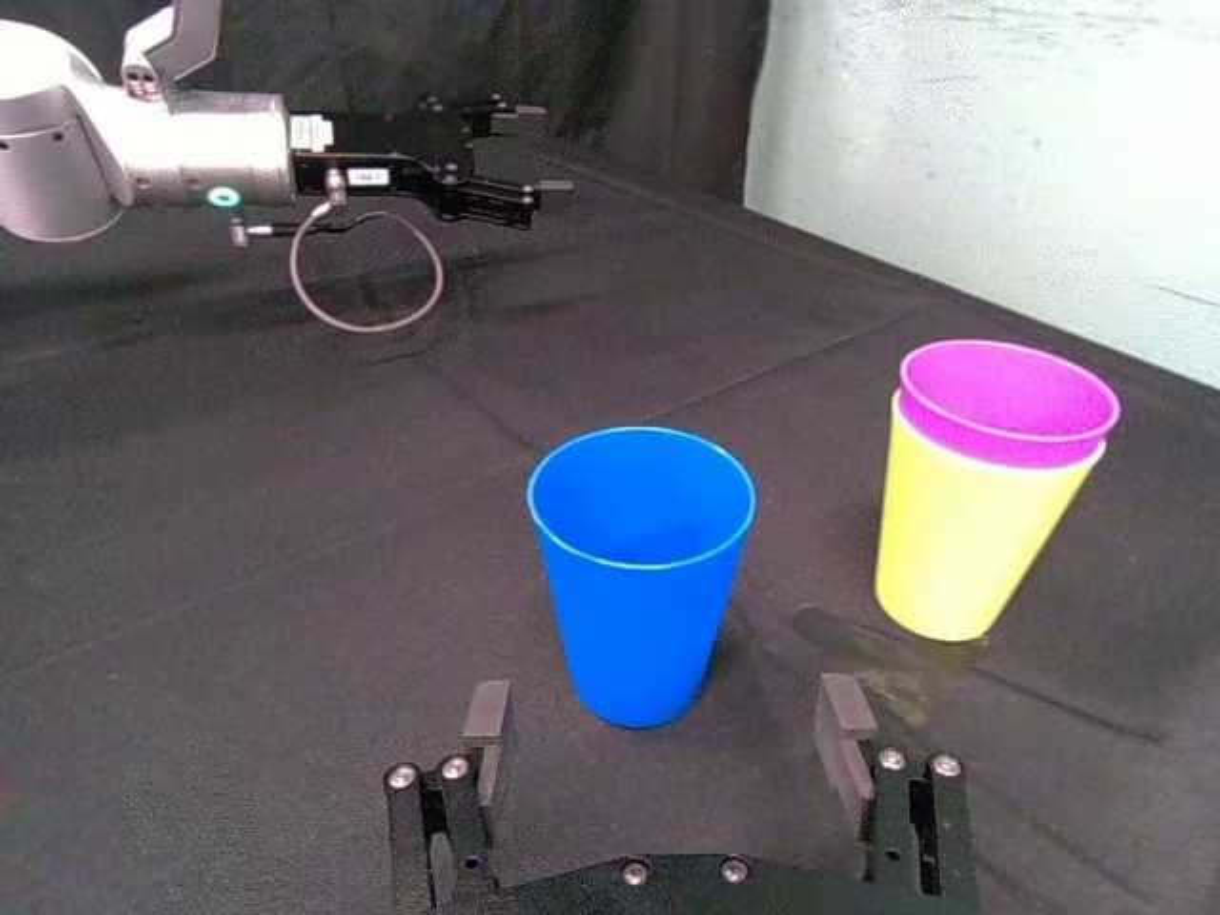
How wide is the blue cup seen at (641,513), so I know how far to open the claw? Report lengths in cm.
~5.6 cm
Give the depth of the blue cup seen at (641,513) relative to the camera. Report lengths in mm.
~254 mm
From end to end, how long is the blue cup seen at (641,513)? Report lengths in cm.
~9.1 cm
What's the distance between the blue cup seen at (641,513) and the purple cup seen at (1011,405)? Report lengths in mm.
~136 mm
